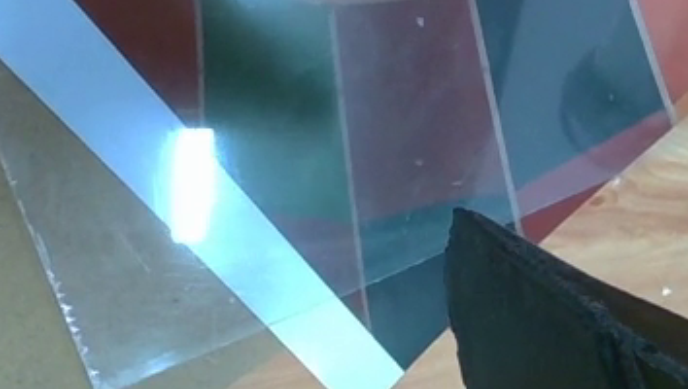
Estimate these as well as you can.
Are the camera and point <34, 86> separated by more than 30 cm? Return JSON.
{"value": false}
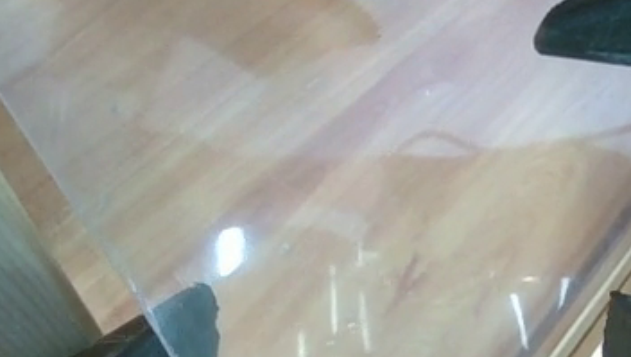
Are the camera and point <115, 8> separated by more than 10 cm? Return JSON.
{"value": true}
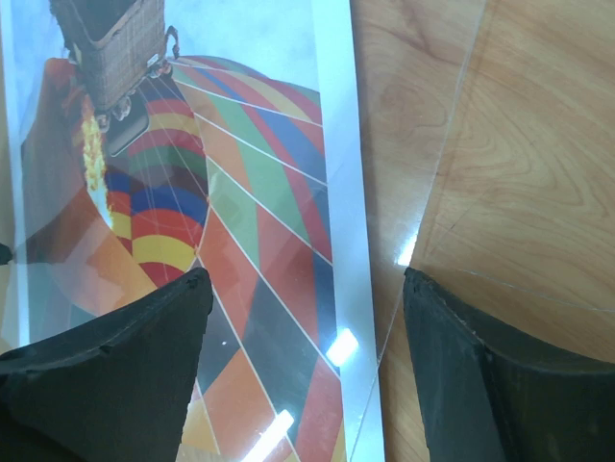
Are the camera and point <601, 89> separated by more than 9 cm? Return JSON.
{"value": true}
